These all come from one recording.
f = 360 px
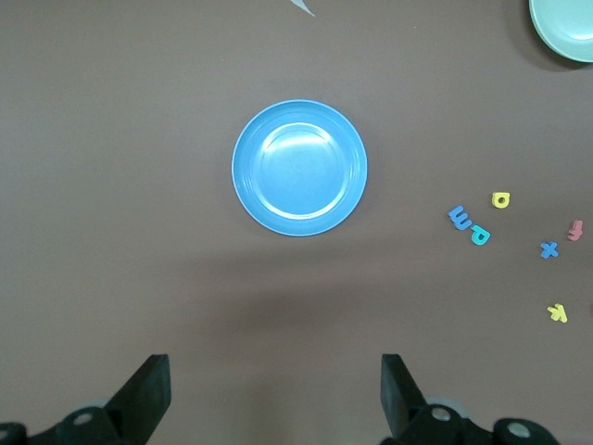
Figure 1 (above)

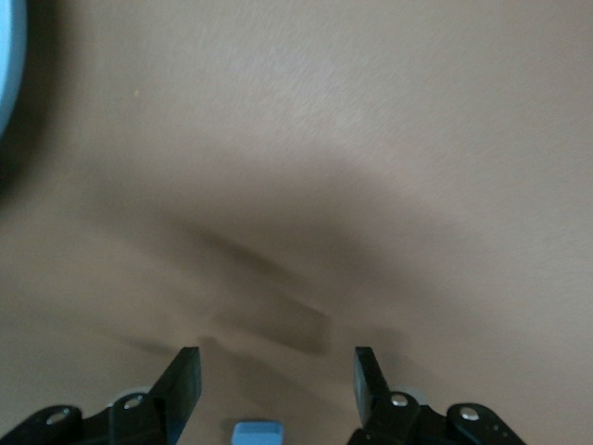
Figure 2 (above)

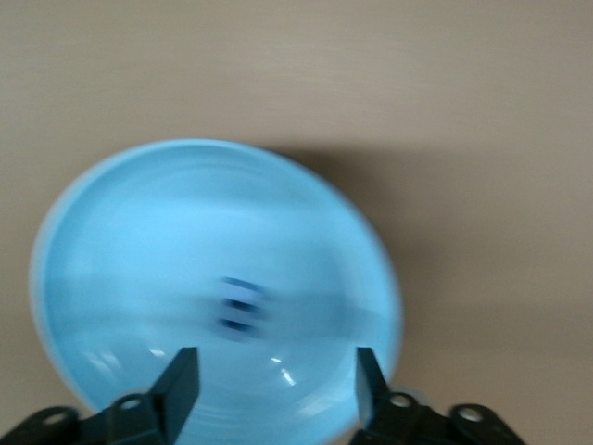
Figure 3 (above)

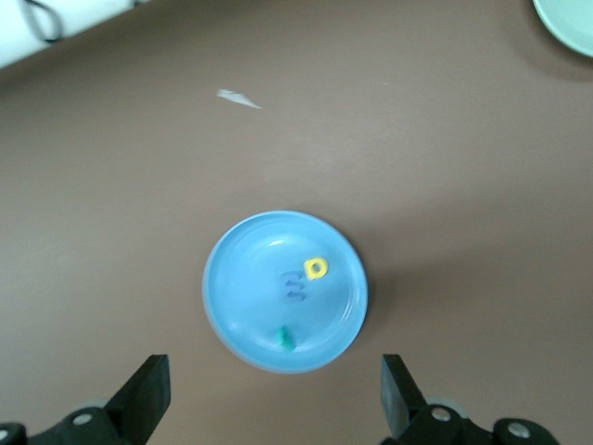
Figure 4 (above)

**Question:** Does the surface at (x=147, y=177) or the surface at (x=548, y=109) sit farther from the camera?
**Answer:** the surface at (x=147, y=177)

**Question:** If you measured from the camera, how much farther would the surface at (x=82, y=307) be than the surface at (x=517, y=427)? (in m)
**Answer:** roughly 0.40 m

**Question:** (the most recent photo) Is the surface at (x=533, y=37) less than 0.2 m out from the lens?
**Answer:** no

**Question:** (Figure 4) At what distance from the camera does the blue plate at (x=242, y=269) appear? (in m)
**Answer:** roughly 0.44 m

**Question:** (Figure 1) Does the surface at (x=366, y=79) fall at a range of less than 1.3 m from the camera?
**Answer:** yes

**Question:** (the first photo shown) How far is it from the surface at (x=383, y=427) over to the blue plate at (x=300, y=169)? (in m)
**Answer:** roughly 0.47 m

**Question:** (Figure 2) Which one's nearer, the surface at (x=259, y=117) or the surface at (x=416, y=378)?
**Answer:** the surface at (x=259, y=117)

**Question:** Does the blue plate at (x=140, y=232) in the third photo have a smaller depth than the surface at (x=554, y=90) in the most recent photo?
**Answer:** yes

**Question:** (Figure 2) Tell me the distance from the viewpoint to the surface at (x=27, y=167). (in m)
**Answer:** roughly 0.15 m

